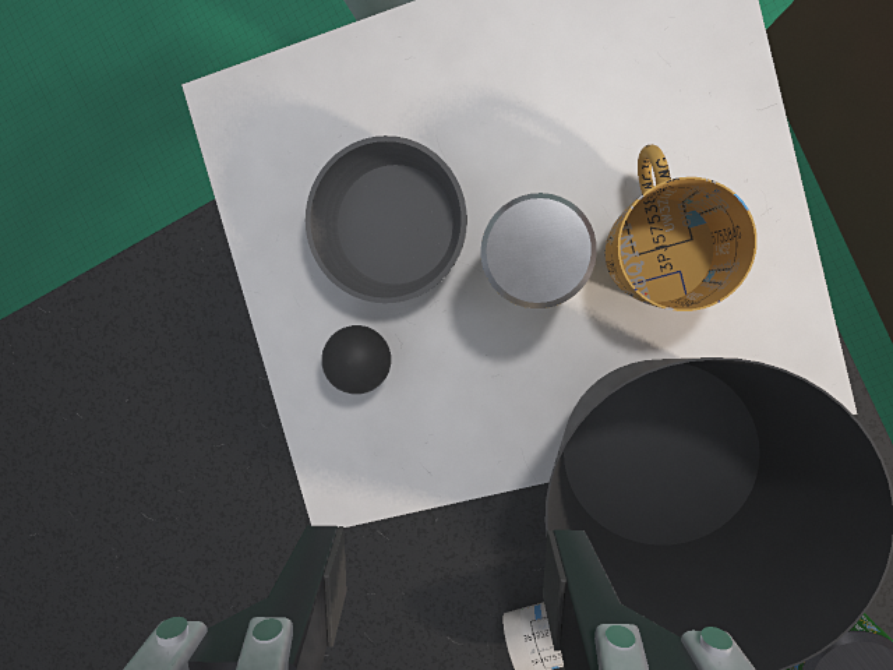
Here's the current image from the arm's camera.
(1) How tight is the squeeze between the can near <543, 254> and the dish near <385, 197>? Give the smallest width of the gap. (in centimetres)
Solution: 1.8 cm
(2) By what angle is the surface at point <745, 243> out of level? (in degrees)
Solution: 90°
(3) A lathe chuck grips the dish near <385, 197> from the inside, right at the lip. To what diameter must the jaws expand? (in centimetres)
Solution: 11.9 cm
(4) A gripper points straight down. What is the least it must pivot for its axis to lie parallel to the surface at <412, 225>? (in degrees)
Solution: 90°
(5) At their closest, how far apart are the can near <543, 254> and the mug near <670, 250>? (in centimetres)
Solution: 1.7 cm
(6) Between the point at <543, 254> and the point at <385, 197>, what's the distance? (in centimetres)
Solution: 17.1 cm
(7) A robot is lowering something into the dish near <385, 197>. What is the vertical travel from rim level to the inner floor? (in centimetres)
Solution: 3.5 cm
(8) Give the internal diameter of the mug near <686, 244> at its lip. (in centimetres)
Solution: 8.5 cm
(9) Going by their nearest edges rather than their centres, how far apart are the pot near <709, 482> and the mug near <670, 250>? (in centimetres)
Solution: 3.1 cm
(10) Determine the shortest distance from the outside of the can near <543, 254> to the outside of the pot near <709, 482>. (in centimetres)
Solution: 6.0 cm
